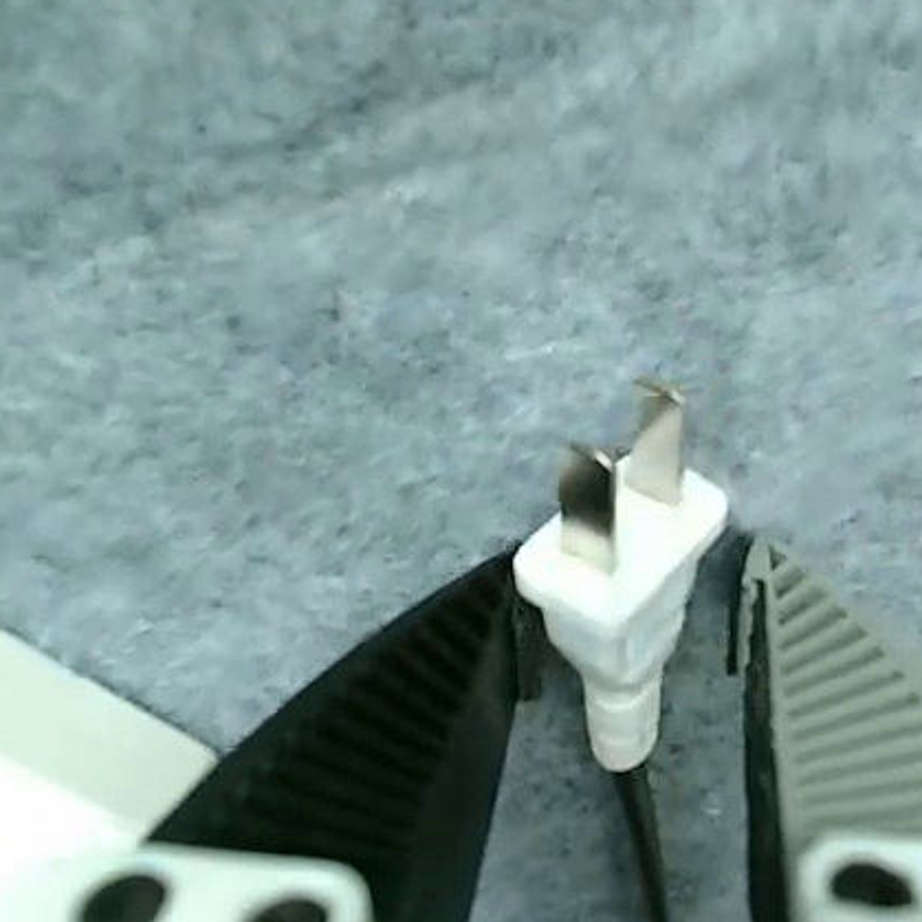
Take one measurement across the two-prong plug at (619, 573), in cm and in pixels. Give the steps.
True size ≈ 2.0 cm
Edge pixels: (524, 543), (690, 596)
Size in pixels = √((690 - 524)² + (596 - 543)²) = 174 px
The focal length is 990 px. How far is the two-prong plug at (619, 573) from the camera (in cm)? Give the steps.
Depth = focal length × true size / size in pixels = 990 × 2.0 / 174 = 11.4 cm
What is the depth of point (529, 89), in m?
0.09
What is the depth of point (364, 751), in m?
0.09
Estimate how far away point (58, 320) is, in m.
0.10
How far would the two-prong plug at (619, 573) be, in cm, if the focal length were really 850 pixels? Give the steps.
Depth = focal length × true size / size in pixels = 850 × 2.0 / 174 = 9.8 cm
